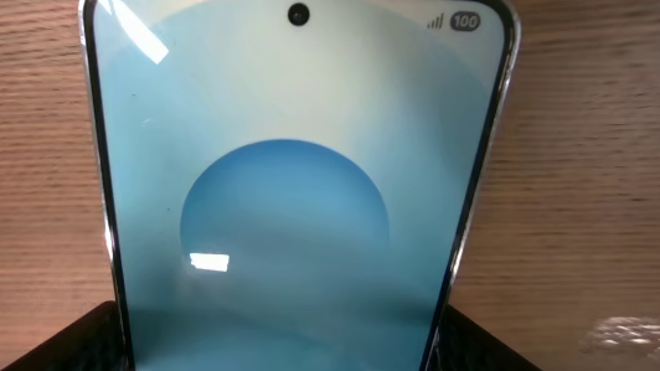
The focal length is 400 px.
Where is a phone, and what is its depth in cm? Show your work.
Position in the image: (298, 92)
Endpoints: (102, 184), (477, 184)
Apparent size = 477 − 102 = 375 px
Physical size ≈ 7.0 cm
Distance = focal length × physical size / apparent size = 400 × 7.0 / 375 = 7.5 cm
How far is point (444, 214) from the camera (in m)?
0.076
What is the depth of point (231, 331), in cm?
8.7
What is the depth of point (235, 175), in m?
0.074
